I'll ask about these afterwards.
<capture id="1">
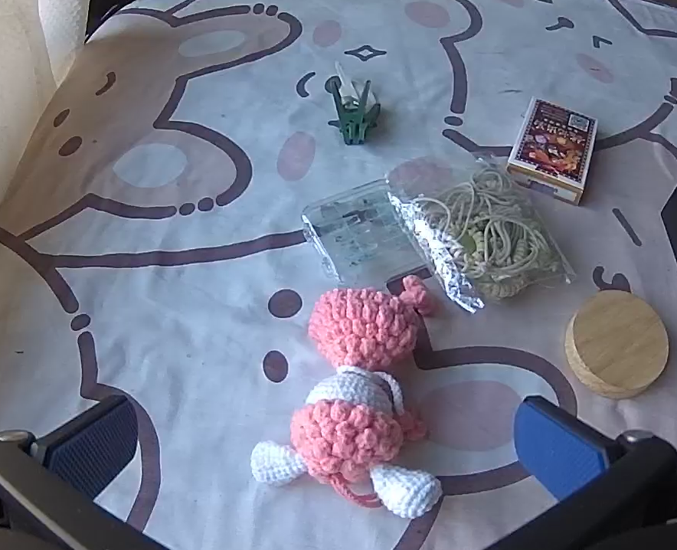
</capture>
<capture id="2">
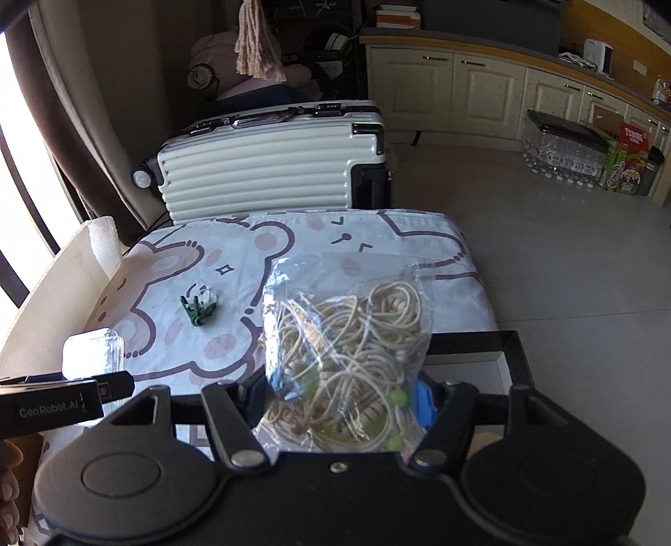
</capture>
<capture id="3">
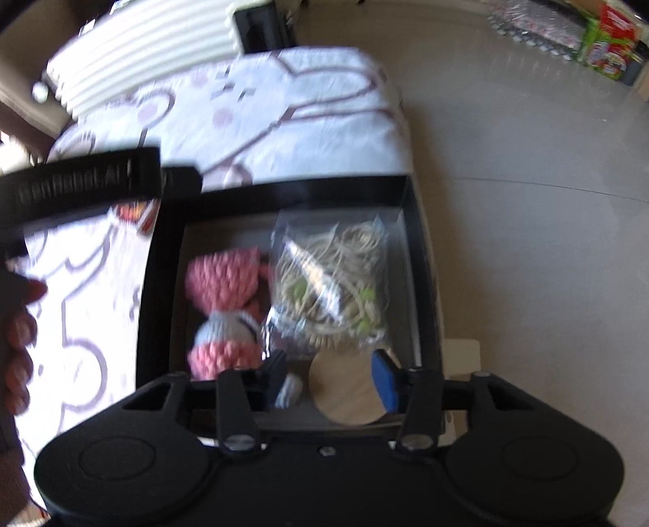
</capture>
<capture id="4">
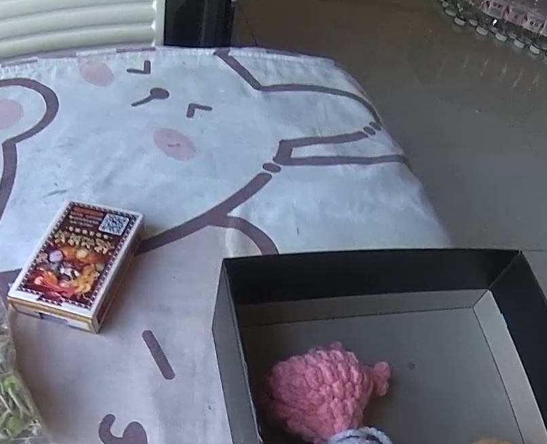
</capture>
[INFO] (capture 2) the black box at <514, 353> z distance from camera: 31.1 cm.
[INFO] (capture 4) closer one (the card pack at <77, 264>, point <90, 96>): The card pack at <77, 264>.
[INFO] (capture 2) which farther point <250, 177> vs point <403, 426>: Point <250, 177>.
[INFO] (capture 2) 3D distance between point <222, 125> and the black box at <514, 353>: 66.1 cm.
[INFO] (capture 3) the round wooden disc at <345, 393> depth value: 20.1 cm.
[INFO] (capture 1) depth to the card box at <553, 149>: 38.6 cm.
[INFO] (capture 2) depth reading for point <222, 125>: 55.2 cm.
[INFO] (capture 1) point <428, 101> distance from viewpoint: 43.3 cm.
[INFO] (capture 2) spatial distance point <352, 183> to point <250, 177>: 19.9 cm.
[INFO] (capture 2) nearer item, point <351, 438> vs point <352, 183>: Point <351, 438>.
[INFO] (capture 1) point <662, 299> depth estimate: 32.8 cm.
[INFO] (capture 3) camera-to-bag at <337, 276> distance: 19.6 cm.
